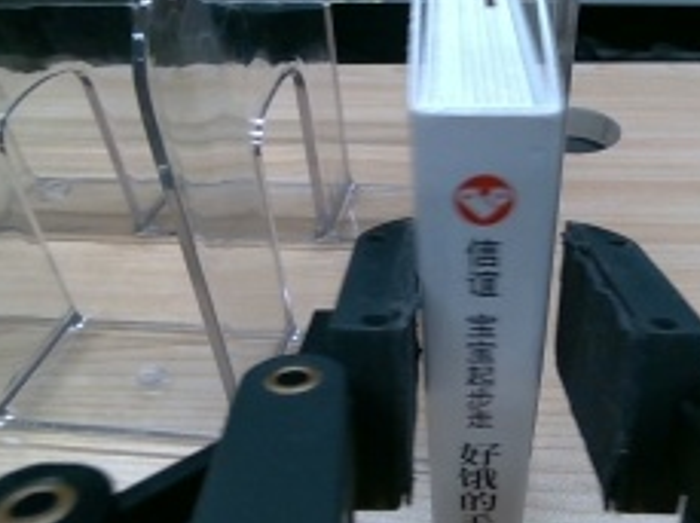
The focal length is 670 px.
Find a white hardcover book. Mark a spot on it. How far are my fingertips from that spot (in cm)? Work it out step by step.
Where the fingertips would meet: at (488, 295), depth ≈ 11.2 cm
White hardcover book: at (493, 218), depth ≈ 7.2 cm
Ahead = object depth − fingertip depth = 7.2 − 11.2 = -4.0 cm
Right of the fingertips ≈ -0.3 cm
Down from the fingertips ≈ -1.1 cm
Total distance = √(ahead² + right² + down²) = √((-4.0)² + (-0.3)² + (-1.1)²) = 4.2 cm
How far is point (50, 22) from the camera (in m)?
0.219
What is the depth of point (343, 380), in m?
0.069
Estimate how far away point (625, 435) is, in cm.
7.6
